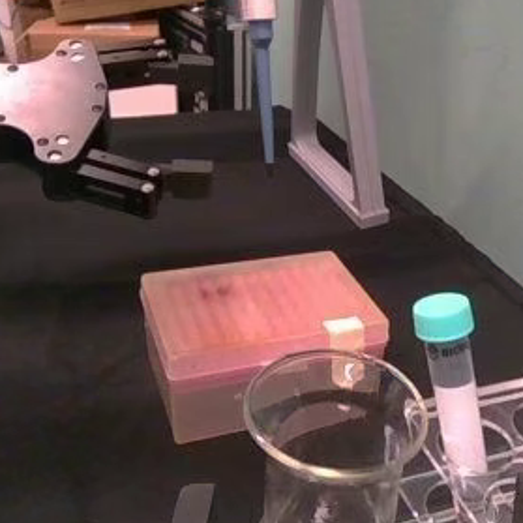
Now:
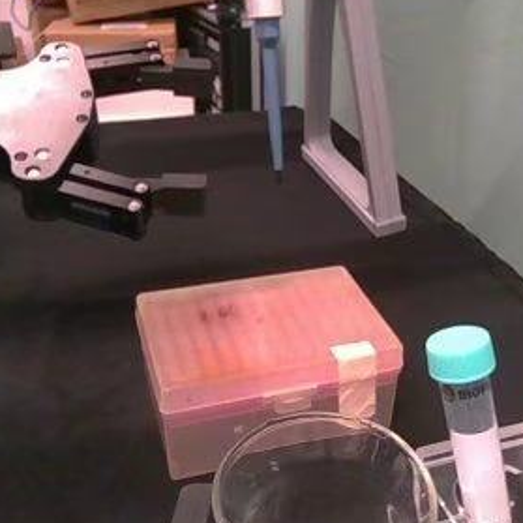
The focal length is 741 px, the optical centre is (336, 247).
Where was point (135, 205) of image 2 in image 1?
[149, 187]
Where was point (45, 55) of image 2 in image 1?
[61, 50]
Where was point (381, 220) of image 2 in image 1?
[365, 212]
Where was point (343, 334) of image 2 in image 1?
[334, 311]
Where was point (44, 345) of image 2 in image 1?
[50, 325]
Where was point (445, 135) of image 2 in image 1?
[424, 137]
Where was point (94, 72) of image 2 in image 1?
[106, 66]
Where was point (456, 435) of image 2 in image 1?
[439, 390]
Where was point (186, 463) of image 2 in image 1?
[189, 428]
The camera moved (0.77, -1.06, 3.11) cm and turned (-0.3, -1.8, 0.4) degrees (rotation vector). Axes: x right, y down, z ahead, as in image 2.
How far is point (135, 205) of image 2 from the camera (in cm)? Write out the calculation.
Match in image 1: (149, 187)
Lens distortion: small
Corrected for the turn = (149, 187) rotated by (0.3, 1.8, -0.4) degrees = (173, 185)
Parallax in x = 173 - 135 = 38 px
Pixels from centre = 173 - 336 = -163 px
Depth = (focal length * move right - pixels from centre * move ahead) / parallax = (741 * 0.77 - (-163) * 3.11) / 38 = (570.57 - (-506.93)) / 38 = 1077.5 / 38 = 28.4 cm
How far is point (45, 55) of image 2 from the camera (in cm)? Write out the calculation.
Match in image 1: (61, 50)
Lens distortion: small
Corrected for the turn = (61, 50) rotated by (0.3, 1.8, -0.4) degrees = (85, 50)
Parallax in x = 85 - 45 = 40 px
Pixels from centre = 85 - 336 = -251 px
Depth = (focal length * move right - pixels from centre * move ahead) / parallax = (741 * 0.77 - (-251) * 3.11) / 40 = (570.57 - (-780.61)) / 40 = 1351.18 / 40 = 33.8 cm
